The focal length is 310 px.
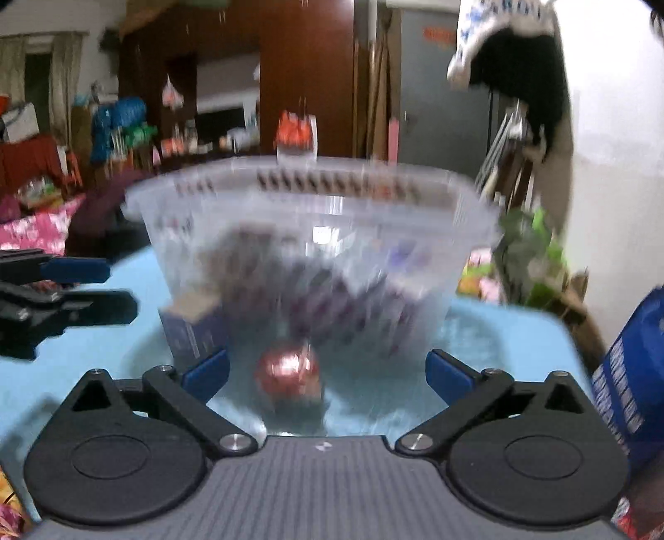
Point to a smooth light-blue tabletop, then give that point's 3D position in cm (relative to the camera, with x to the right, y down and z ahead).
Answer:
(498, 332), at (17.0, 5.5, 27.4)

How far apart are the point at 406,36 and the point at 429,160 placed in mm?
1102

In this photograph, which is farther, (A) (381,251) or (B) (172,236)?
(B) (172,236)

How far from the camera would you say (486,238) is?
0.152 meters

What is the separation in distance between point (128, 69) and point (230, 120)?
1.518m

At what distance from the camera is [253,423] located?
186 mm

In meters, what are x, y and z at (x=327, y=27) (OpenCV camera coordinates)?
(-0.015, -1.888, 1.766)

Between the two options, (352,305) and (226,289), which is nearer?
(352,305)

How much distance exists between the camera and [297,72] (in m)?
1.999

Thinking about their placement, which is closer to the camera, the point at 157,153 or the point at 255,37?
the point at 255,37

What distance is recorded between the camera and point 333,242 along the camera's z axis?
6.57 inches

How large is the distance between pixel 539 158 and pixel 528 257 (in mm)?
546

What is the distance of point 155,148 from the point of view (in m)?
2.582

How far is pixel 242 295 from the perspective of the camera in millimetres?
217

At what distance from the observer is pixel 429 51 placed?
6.231ft

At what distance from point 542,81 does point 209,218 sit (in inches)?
48.84

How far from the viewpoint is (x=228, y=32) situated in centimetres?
192.8

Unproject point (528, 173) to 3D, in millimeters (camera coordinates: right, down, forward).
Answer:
(934, -487, 1169)

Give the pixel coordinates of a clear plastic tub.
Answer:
[316,233]
